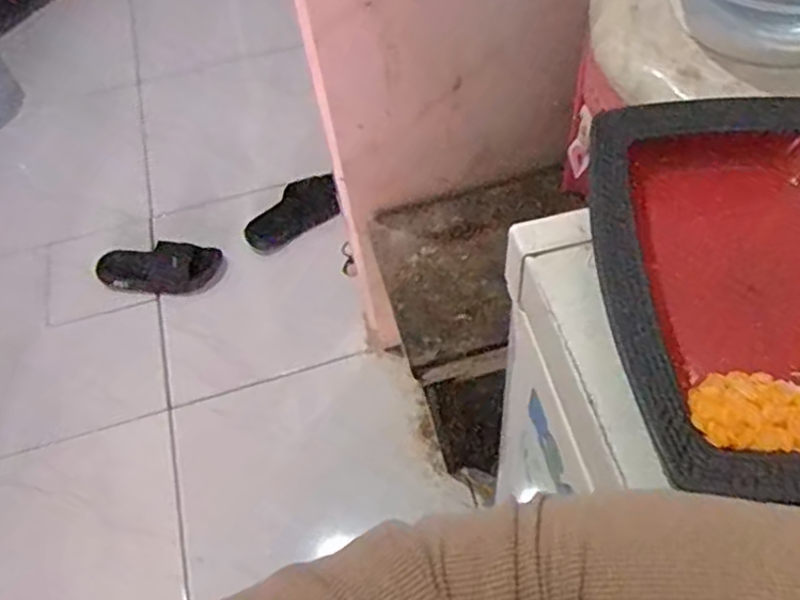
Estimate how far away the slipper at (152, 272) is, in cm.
143.1
